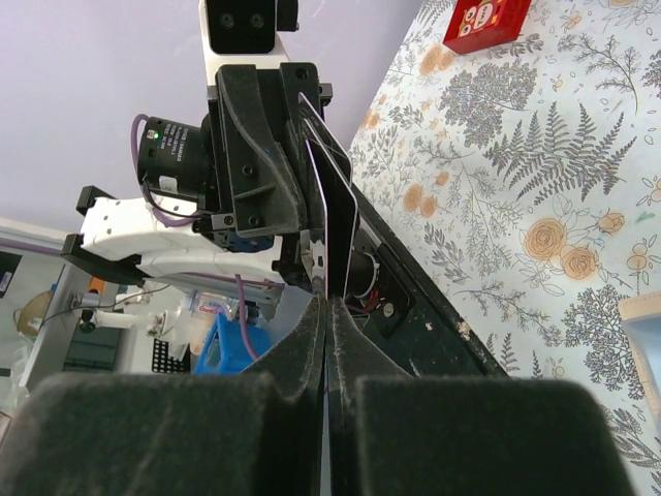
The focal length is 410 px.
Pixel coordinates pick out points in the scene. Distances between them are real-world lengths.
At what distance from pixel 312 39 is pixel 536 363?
0.606 meters

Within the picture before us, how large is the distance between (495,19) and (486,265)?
28.8 cm

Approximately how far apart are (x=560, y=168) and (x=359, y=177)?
1.226ft

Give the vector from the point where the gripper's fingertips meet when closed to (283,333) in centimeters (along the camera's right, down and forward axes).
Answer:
(-9.5, 14.5, 67.6)

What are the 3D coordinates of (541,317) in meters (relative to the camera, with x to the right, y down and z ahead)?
(0.184, 0.057, 0.351)

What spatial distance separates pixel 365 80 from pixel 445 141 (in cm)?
29.4

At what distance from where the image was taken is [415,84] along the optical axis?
2.046ft

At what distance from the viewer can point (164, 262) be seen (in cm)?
52.9

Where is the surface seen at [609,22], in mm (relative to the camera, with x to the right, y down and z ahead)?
(255, -210, 366)

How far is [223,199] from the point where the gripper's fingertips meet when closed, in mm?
135

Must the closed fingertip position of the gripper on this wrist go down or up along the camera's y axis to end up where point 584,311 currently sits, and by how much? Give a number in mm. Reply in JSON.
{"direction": "down", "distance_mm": 28}

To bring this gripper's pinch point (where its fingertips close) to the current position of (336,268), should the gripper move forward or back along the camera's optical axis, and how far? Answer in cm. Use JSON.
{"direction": "forward", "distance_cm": 2.4}

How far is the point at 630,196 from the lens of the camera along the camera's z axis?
313 mm

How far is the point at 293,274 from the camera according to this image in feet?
1.626

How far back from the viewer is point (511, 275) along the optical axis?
389 millimetres

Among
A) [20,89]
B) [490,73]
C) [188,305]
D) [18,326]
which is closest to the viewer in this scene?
[490,73]

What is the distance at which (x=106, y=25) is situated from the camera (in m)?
0.594

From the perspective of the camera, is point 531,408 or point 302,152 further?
point 302,152

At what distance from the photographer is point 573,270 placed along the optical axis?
0.338 metres

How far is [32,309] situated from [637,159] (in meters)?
3.195

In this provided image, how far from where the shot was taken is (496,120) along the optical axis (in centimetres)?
45.7

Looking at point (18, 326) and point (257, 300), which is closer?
point (257, 300)

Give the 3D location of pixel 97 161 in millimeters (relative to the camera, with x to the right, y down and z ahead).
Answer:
(-404, -156, 695)

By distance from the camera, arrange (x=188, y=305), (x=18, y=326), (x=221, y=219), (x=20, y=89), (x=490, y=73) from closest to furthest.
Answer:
(x=221, y=219)
(x=490, y=73)
(x=20, y=89)
(x=188, y=305)
(x=18, y=326)

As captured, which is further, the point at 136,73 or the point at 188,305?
the point at 188,305

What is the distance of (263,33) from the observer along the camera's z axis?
0.251m

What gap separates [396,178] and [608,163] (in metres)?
0.306
